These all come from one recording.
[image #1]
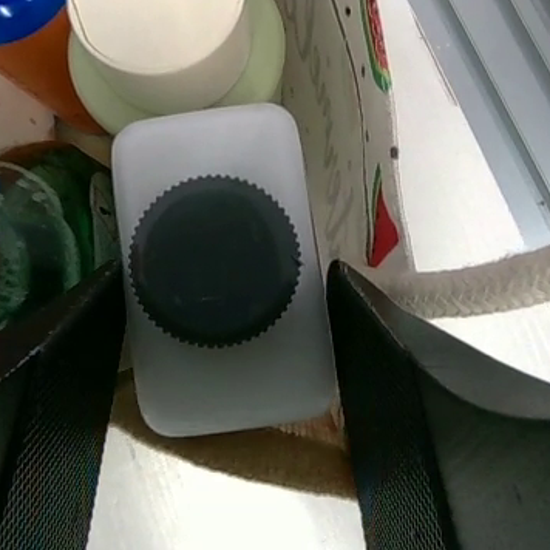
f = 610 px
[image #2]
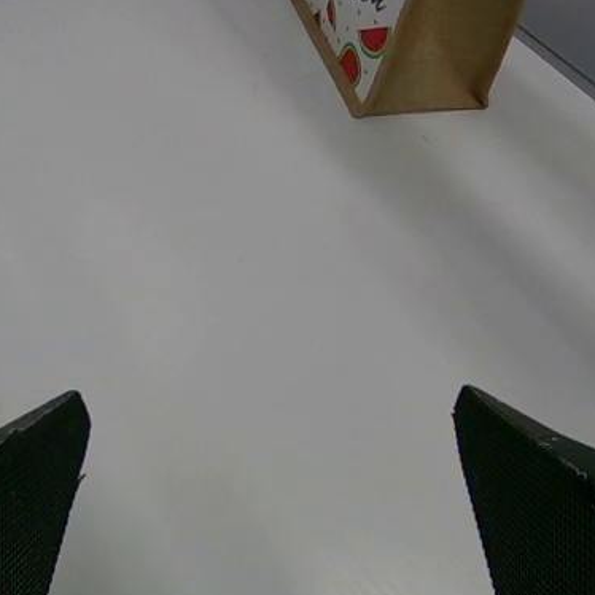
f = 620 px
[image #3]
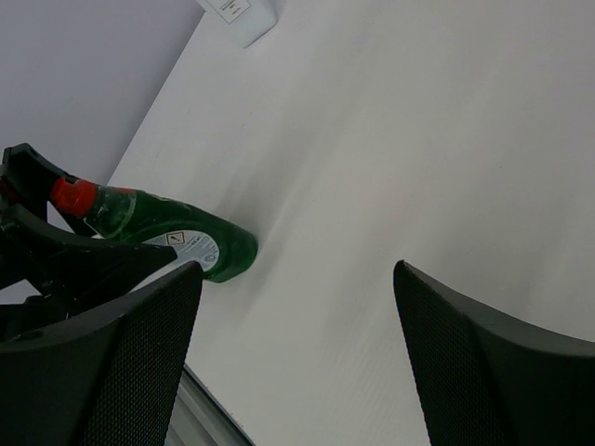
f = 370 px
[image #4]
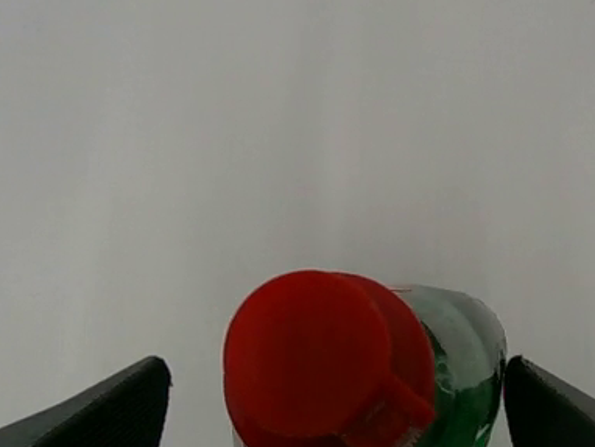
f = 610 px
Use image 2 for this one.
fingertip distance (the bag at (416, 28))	44.0 cm
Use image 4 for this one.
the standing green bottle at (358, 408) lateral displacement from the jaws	0.3 cm right
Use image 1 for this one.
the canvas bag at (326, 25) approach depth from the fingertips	7.8 cm
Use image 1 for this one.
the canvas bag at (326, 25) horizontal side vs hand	right
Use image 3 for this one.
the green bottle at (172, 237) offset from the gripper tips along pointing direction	12.2 cm
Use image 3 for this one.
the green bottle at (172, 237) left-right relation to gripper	left
